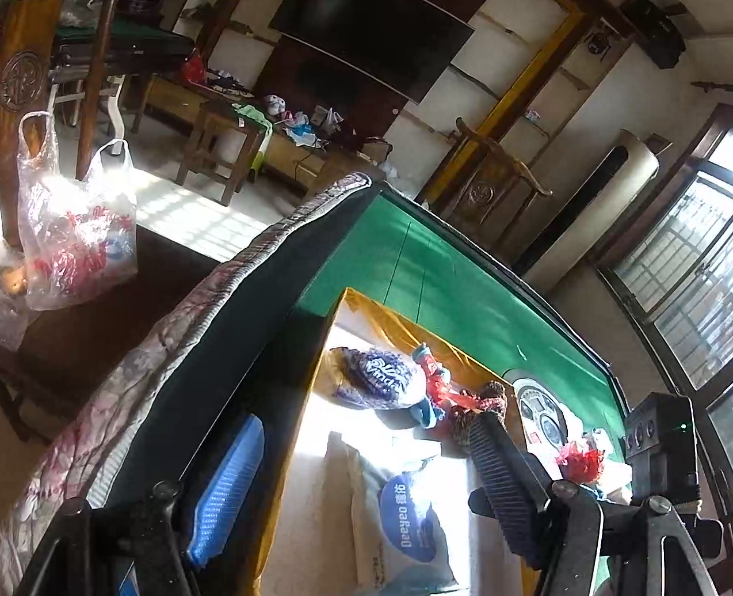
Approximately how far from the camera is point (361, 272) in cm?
45.3

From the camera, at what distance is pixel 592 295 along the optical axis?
193.4 centimetres

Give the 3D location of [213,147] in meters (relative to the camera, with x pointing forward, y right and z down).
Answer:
(1.837, -0.896, -0.908)

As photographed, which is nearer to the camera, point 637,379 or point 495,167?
point 495,167

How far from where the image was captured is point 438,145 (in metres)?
2.324

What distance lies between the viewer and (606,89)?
1.662 m

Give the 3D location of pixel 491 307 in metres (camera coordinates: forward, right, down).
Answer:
(0.627, 0.229, 0.015)

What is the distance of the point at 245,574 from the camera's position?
4.93 inches

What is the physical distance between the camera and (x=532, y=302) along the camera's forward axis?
2.595ft

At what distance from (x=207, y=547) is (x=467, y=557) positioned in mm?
255

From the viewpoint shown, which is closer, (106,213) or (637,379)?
(106,213)

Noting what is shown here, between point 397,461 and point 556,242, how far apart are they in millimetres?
2193

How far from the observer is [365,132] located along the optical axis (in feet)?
7.708

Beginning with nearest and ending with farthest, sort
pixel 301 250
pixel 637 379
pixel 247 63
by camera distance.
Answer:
1. pixel 301 250
2. pixel 637 379
3. pixel 247 63

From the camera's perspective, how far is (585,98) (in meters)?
1.773

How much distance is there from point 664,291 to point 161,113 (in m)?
3.543

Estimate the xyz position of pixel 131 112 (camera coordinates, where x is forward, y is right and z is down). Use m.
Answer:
(1.742, -1.542, -1.268)

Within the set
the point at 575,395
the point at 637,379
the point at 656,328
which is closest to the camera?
the point at 575,395

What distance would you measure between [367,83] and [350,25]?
0.455m

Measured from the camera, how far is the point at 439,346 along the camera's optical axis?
35.7cm

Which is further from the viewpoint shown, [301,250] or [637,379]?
[637,379]

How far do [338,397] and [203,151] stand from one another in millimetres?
1928

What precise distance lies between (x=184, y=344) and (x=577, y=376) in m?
0.749
